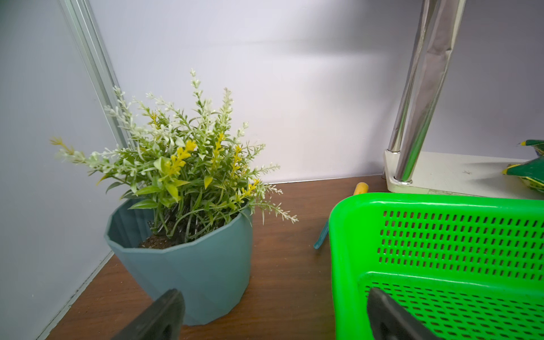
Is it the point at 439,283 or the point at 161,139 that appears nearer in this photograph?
the point at 161,139

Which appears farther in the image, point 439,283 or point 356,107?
point 356,107

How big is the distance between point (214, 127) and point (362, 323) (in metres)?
0.165

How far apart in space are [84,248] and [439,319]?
1.645 ft

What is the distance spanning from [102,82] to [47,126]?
138 mm

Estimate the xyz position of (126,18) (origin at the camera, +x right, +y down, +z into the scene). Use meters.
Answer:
(-0.278, -0.290, 0.366)

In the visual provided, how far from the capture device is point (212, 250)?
0.508ft

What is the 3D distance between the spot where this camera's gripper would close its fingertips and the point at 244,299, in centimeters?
16.7

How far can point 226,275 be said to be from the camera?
0.178 metres

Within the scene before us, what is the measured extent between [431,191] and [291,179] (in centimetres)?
29.2

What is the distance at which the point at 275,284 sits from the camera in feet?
0.820

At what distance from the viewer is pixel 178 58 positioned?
394 millimetres

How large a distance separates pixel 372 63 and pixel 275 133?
24.9 cm

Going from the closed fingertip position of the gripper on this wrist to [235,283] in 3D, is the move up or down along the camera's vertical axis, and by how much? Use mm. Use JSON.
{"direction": "down", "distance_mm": 47}

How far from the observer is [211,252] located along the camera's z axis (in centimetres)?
15.5

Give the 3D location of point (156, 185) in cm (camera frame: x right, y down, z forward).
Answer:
(-8.7, 0.4, 14.3)

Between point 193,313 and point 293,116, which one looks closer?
point 193,313

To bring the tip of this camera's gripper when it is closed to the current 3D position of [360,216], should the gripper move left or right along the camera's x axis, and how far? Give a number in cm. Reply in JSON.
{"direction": "right", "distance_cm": 10.2}

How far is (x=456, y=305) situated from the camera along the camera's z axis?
20.6 cm

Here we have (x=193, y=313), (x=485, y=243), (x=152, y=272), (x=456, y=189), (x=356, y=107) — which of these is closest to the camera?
(x=152, y=272)

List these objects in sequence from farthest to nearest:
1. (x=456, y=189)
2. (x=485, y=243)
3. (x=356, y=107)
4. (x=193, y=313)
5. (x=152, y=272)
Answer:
(x=356, y=107)
(x=456, y=189)
(x=485, y=243)
(x=193, y=313)
(x=152, y=272)

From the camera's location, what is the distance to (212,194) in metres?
0.165

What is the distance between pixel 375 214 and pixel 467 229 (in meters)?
0.100

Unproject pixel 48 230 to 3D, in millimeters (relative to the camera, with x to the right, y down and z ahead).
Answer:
(-318, 65, 271)

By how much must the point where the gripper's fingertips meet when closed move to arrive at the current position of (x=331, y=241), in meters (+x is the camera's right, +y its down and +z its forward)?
(0.054, 0.002, 0.080)

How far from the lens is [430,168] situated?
0.350m

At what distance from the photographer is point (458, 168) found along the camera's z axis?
0.342 m
